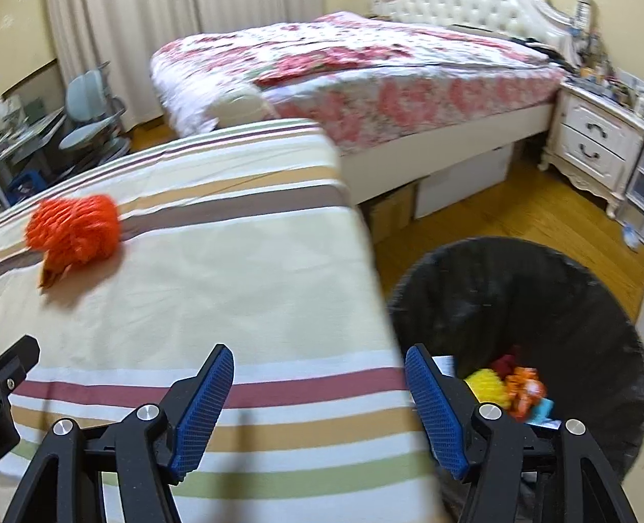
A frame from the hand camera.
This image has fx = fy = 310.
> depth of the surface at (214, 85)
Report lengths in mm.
564 millimetres.
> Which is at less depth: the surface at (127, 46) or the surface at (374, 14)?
The surface at (127, 46).
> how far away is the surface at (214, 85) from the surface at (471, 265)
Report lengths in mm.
601 millimetres.
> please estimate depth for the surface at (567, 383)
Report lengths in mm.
238 millimetres.
